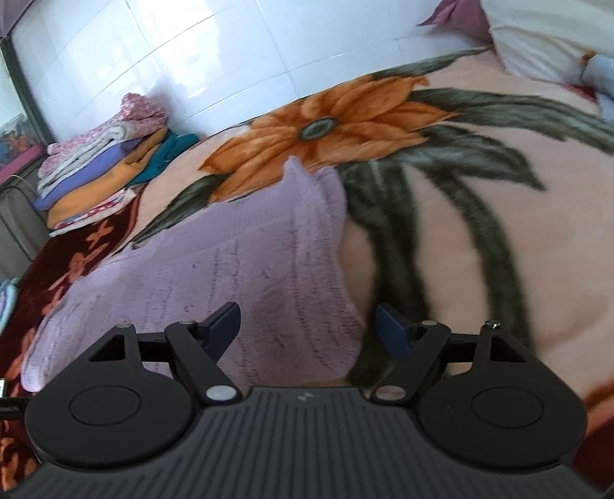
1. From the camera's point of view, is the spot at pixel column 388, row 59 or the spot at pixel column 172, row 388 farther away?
spot at pixel column 388, row 59
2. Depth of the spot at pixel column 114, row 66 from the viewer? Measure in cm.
60.5
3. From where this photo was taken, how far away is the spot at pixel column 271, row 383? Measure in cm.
15.4
